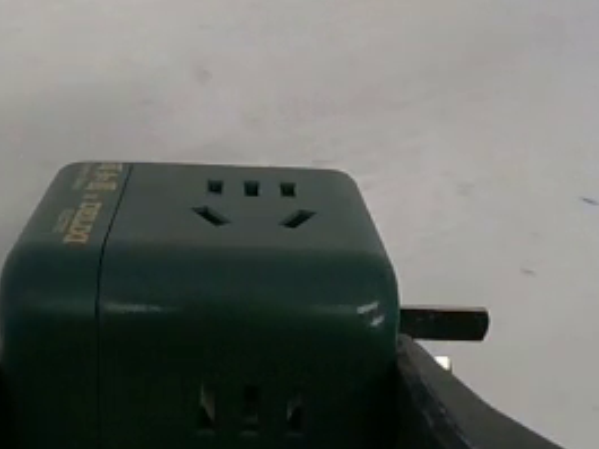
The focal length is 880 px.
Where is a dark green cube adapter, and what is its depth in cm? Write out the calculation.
Location: (202, 314)
Endpoints: (3, 366), (390, 377)
Size in pixels = sqrt((390 - 3)^2 + (377 - 366)^2) = 387 px
Physical size ≈ 5.5 cm
Distance from the camera = focal length * physical size / size in pixels = 880 * 5.5 / 387 = 12.5 cm
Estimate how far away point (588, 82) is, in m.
0.29
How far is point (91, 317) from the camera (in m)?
0.12
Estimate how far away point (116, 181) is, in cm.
15.3
